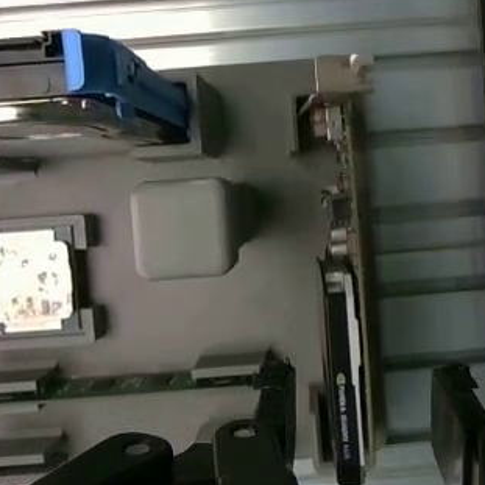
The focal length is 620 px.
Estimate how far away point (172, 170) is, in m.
0.319
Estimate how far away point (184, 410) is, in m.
0.323
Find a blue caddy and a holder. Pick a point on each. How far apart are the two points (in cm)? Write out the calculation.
Blue caddy: at (69, 84), depth ≈ 15.9 cm
Holder: at (186, 230), depth ≈ 17.8 cm
Gap across the image ≈ 4.7 cm
Depth gap = 17.8 - 15.9 = 1.9 cm
Straight-line distance = √(gap across the image² + depth gap²) = √(4.7² + 1.9²) = 5.1 cm
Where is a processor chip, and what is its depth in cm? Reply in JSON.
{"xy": [28, 281], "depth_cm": 30.2}
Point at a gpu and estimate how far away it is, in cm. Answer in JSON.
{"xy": [346, 340], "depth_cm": 24.5}
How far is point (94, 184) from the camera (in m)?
0.318
